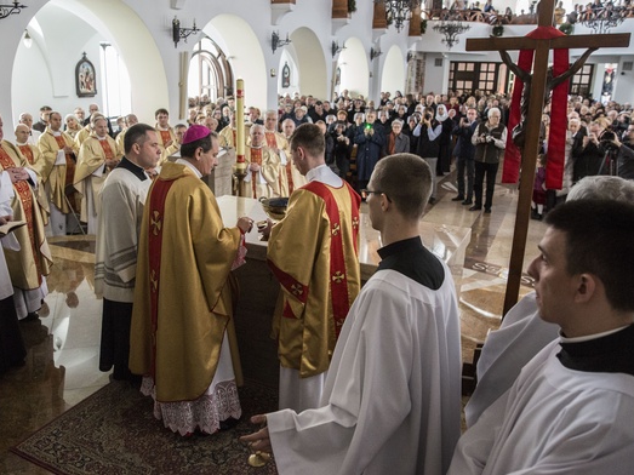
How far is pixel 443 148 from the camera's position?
1335 cm

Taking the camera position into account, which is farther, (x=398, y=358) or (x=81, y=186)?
(x=81, y=186)

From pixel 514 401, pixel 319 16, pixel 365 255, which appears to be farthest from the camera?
pixel 319 16

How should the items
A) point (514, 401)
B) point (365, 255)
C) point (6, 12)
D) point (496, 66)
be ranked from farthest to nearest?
1. point (496, 66)
2. point (6, 12)
3. point (365, 255)
4. point (514, 401)

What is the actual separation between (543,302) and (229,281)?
93.4 inches

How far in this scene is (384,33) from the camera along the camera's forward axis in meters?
20.4

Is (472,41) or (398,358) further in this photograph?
(472,41)

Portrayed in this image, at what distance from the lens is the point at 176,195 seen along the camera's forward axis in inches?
119

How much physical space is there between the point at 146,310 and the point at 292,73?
2381 centimetres

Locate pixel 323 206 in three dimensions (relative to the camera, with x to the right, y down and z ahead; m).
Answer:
(0.03, -0.17, 3.04)

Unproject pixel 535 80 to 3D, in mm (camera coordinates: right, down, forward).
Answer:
(1232, -889, 3260)

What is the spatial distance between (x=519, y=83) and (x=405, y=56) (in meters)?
23.7

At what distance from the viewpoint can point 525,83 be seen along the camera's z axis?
11.2 feet

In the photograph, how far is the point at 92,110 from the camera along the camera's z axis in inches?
460

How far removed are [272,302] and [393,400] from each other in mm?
2217

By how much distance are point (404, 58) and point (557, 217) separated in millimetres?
25798

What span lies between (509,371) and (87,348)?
358 cm

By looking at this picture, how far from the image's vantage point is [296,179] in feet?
26.3

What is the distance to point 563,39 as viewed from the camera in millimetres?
3200

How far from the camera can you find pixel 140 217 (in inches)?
141

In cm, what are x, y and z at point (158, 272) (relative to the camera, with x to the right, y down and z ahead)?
(-91, 20, 317)

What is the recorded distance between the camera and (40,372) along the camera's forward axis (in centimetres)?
406

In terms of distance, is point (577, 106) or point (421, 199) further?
point (577, 106)
